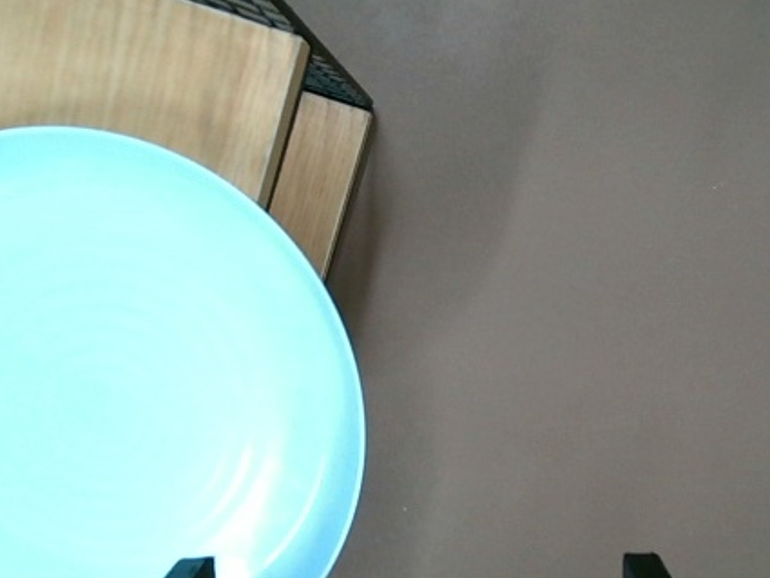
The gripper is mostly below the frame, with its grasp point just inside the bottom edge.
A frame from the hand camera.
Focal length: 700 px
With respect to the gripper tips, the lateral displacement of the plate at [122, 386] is 10.2cm to the left.
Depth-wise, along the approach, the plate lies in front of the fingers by 7.2cm.
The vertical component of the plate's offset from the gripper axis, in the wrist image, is 2.7cm up.
